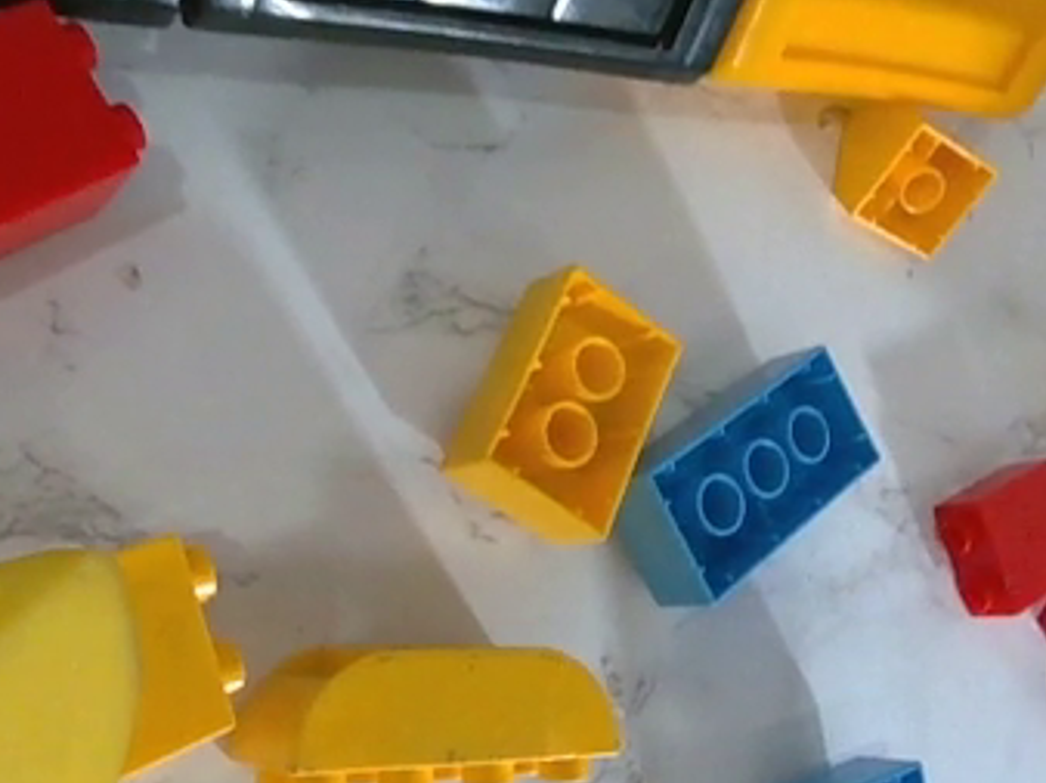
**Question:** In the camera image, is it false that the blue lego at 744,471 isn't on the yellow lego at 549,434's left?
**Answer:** no

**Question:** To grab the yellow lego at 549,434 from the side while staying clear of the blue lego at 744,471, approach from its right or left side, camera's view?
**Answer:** left

